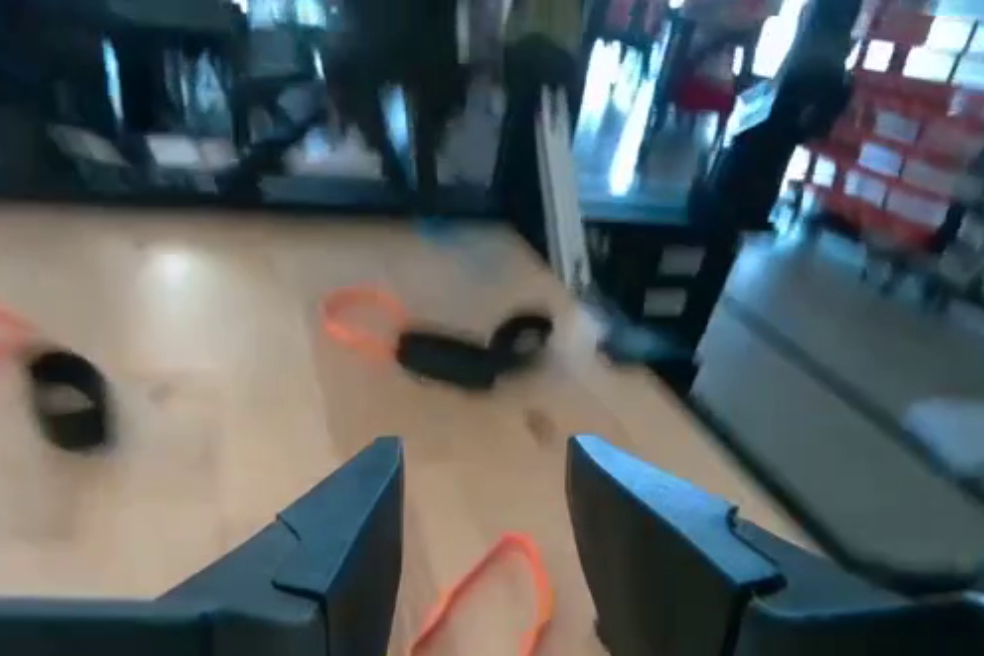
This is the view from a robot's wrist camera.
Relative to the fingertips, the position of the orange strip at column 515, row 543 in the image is lower.
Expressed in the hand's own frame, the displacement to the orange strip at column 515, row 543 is 23 mm right, 92 mm down and 110 mm forward.
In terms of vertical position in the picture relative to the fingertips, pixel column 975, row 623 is further down.
